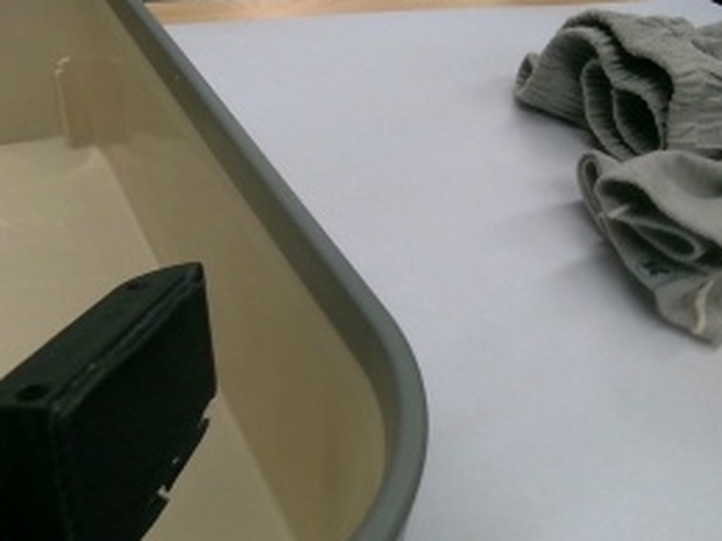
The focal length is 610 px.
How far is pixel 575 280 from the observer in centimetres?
25.6

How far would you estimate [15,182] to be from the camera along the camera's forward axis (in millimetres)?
260

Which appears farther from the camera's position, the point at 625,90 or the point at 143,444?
the point at 625,90

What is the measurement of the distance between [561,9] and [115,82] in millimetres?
442

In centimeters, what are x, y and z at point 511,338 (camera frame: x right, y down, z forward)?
(5.8, 2.6, 22.7)

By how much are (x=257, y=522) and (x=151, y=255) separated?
0.114m

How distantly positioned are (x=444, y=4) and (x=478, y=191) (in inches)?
13.31

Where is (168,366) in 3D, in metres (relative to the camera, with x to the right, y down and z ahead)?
(-0.024, 0.012, 0.081)

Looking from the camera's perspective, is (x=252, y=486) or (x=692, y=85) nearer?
(x=252, y=486)

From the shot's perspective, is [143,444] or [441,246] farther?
[441,246]

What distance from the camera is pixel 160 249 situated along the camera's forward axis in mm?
229

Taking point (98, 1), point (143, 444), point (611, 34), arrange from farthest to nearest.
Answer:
point (611, 34) → point (98, 1) → point (143, 444)

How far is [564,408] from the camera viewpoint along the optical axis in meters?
0.206

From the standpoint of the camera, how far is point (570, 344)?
22.9cm

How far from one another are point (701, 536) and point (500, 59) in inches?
13.51

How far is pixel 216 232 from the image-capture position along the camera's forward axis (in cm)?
16.6

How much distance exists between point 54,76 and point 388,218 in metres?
0.153

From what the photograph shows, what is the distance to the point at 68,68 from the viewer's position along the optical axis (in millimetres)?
257

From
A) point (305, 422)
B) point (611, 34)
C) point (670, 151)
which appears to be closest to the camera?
point (305, 422)

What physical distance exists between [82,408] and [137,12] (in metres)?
0.158

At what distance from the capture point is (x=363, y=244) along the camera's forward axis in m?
0.260

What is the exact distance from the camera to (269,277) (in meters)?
0.138

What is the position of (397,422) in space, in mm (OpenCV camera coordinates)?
(6, 23, 94)
